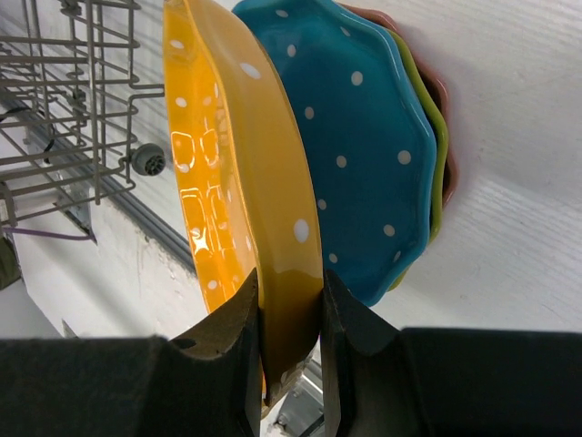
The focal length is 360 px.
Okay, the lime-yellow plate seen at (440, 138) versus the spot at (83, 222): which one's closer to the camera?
It's the lime-yellow plate seen at (440, 138).
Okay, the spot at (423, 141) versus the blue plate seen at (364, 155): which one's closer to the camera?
It's the spot at (423, 141).
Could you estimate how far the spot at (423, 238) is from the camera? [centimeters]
It's roughly 17.3 cm from the lens.
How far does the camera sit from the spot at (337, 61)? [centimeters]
18.2 cm, roughly.
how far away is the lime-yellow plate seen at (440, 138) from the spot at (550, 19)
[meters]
The distance is about 0.075 m.
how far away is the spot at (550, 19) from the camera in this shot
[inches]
It's about 6.6 in away.
